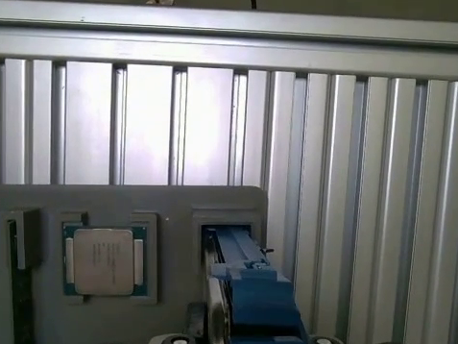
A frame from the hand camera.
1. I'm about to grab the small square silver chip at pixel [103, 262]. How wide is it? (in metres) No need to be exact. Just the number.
0.04
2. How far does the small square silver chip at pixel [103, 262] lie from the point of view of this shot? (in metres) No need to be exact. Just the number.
0.23
